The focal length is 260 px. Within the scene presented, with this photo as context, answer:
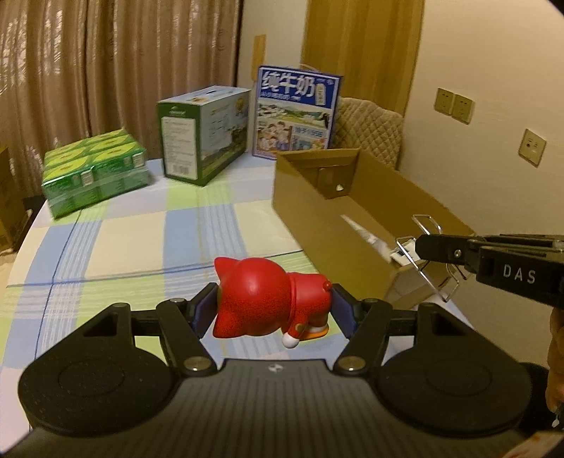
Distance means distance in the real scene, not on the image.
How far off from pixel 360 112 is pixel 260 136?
36.0 cm

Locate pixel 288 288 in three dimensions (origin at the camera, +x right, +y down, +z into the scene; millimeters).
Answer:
(7, 33, 135)

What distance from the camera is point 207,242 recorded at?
46.2 cm

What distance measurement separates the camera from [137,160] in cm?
54.0

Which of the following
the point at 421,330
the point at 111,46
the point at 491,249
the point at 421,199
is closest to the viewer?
the point at 421,330

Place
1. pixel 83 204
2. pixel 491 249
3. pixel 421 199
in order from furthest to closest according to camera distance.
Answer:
pixel 83 204 > pixel 421 199 > pixel 491 249

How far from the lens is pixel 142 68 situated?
114.4 centimetres

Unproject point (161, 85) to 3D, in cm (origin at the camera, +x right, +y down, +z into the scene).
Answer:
(-62.5, -76.8, 121.1)

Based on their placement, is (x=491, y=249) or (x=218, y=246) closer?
(x=491, y=249)

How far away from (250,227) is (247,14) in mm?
1235

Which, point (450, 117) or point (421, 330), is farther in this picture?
point (450, 117)

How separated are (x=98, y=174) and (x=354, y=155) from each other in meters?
0.579

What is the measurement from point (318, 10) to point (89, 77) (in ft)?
3.880

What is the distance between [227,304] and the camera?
127 mm

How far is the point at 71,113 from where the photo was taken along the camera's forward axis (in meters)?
1.084

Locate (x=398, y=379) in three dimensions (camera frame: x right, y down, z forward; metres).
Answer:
(0.030, 0.037, 0.051)

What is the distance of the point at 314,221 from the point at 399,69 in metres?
0.813

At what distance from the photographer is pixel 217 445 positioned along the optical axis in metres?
0.035

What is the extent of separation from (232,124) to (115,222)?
0.390 metres

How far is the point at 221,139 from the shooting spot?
631 mm

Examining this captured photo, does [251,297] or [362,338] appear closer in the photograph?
[362,338]

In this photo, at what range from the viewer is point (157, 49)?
1.083m

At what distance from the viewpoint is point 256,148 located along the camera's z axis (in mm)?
767
